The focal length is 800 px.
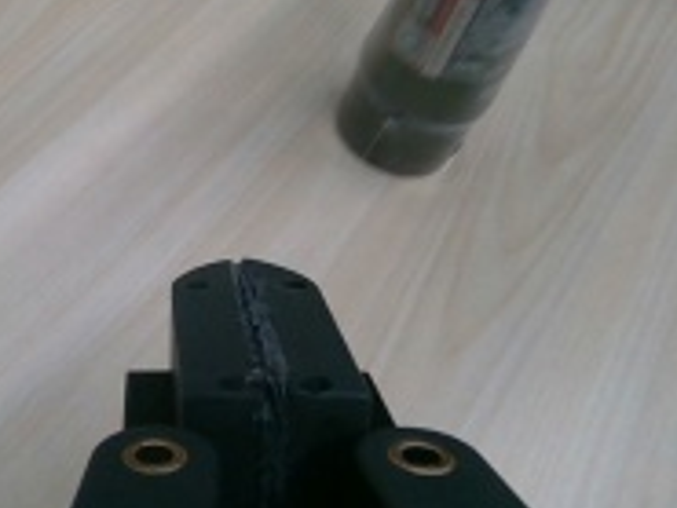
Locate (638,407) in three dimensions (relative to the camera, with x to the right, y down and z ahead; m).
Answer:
(0.075, 0.040, 0.224)

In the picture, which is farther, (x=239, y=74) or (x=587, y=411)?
(x=239, y=74)

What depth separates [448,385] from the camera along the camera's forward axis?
0.208m

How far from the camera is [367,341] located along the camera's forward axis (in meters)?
0.207

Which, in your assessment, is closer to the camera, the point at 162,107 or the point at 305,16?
the point at 162,107

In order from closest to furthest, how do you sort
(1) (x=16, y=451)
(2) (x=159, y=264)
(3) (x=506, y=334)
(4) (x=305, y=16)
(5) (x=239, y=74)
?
(1) (x=16, y=451) < (2) (x=159, y=264) < (3) (x=506, y=334) < (5) (x=239, y=74) < (4) (x=305, y=16)

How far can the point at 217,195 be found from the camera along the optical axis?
0.711 feet

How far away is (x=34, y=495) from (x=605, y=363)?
0.151 meters

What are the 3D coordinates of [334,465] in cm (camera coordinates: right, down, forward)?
(-0.1, 2.2, 8.3)

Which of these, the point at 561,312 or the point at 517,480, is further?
the point at 561,312

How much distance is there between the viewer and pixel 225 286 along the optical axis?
0.389 ft

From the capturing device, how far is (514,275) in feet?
0.771

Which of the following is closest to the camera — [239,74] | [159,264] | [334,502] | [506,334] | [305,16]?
[334,502]

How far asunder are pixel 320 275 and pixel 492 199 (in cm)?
6.5

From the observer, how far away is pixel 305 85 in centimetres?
25.1

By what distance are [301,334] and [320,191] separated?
136 millimetres

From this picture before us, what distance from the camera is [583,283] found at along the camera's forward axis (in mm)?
242

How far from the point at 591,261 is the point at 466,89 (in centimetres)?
6.6

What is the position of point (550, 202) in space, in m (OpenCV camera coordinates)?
(0.061, -0.015, 0.256)

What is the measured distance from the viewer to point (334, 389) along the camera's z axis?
8.3cm

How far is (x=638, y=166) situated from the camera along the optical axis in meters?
0.278

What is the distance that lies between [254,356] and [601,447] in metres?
0.148
